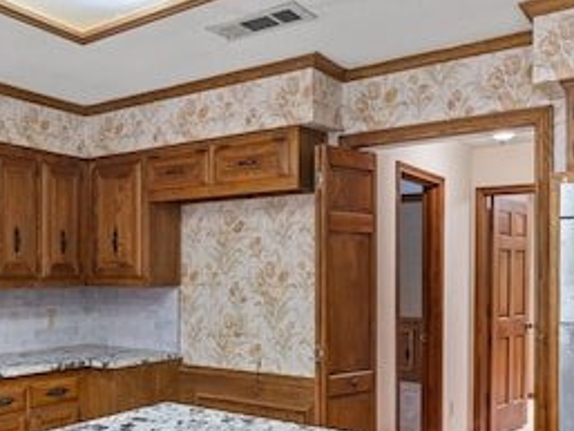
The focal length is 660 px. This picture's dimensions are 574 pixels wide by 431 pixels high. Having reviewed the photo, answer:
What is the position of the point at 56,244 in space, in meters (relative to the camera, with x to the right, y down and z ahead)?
(-1.42, 0.17, 3.89)

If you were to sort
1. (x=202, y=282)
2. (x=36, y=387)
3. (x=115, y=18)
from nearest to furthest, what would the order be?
1. (x=115, y=18)
2. (x=36, y=387)
3. (x=202, y=282)

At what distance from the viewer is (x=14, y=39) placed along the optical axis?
2895mm

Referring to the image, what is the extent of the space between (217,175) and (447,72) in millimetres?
1233

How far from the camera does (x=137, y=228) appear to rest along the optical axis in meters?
3.91

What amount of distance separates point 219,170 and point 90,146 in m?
1.05

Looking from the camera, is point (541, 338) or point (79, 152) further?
point (79, 152)

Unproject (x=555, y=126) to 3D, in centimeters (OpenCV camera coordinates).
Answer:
(112, -37, 323)

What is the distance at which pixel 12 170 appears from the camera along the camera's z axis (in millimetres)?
3629

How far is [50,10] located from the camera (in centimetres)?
263

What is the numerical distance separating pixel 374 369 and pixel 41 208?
2126 mm

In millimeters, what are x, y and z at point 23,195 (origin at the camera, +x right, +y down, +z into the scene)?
(-1542, -124, 3685)

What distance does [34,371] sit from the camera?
3.28 metres

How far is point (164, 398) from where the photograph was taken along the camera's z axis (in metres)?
3.95

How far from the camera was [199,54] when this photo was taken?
3.30 meters

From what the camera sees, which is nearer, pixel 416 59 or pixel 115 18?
pixel 115 18

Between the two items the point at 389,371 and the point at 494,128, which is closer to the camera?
the point at 494,128

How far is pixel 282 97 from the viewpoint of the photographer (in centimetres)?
351

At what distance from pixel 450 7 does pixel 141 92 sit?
1.81 meters

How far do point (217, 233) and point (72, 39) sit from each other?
150cm

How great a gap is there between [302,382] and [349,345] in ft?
1.07

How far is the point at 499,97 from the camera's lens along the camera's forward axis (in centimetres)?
335

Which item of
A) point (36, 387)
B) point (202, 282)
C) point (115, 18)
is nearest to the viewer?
point (115, 18)
